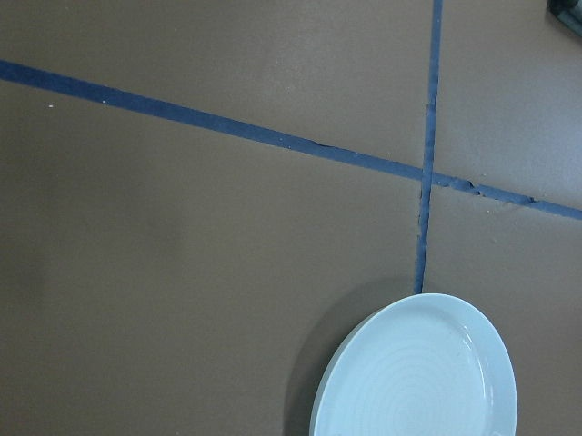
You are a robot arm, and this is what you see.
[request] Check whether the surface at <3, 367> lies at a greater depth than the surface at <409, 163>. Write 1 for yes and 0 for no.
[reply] 0
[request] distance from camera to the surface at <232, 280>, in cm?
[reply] About 26.1cm.
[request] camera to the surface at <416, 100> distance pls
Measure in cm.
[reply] About 33.1cm.
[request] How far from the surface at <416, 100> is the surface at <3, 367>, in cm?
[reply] About 31.7cm.
